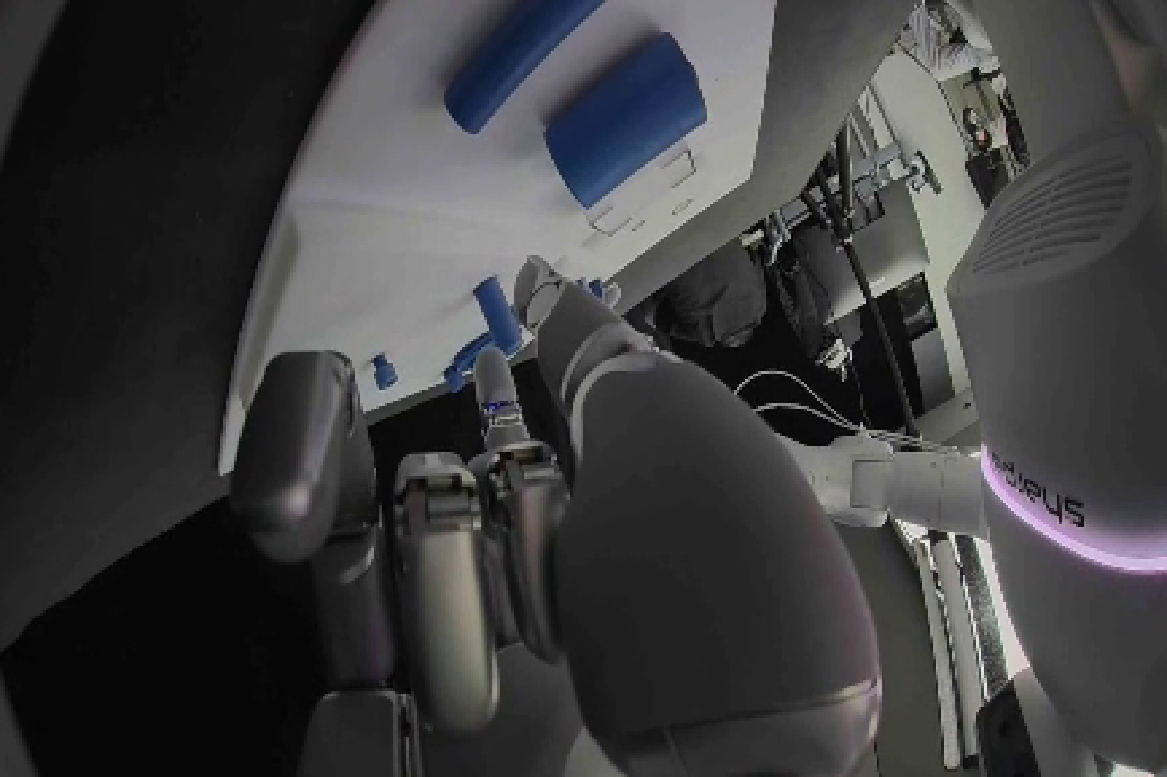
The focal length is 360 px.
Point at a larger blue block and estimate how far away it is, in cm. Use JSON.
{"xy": [652, 98], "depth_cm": 10.9}
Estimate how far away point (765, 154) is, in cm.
31.8
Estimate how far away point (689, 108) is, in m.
0.111
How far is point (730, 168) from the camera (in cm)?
28.6
